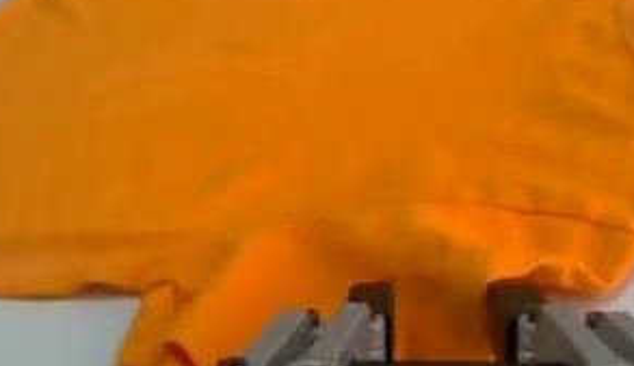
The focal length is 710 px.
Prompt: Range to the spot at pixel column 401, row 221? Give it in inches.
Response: 10.5 in.

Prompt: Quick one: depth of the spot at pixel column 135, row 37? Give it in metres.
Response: Its depth is about 0.521 m.

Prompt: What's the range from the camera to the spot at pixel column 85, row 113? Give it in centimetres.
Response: The spot at pixel column 85, row 113 sits about 43.5 cm away.

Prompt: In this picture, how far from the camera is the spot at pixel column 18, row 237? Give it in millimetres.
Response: Its depth is about 341 mm.

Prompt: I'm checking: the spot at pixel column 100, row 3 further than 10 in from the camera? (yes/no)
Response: yes

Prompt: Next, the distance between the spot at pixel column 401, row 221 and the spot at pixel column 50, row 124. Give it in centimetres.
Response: The distance is about 25.1 cm.

